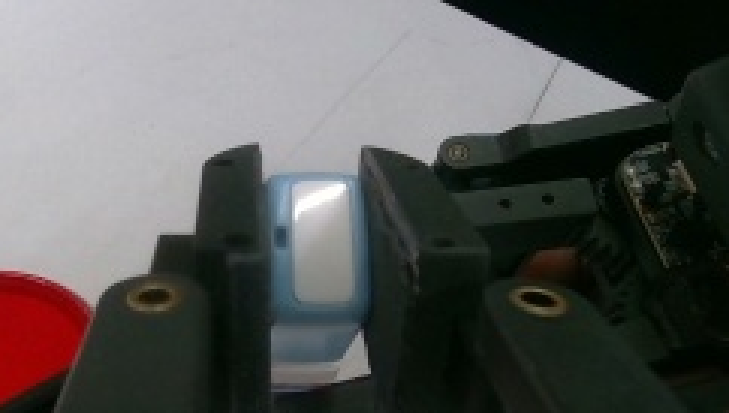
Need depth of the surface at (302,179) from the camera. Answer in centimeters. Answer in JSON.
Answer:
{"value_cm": 10.7}
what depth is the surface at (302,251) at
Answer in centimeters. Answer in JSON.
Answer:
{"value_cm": 10.3}
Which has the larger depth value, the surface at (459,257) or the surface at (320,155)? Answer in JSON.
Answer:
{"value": "surface at (320,155)"}
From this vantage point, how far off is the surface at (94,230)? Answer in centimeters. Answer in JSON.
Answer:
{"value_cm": 24.7}
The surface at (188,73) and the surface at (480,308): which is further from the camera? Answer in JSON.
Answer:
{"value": "surface at (188,73)"}
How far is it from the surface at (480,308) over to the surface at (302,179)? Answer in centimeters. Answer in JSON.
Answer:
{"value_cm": 3.9}
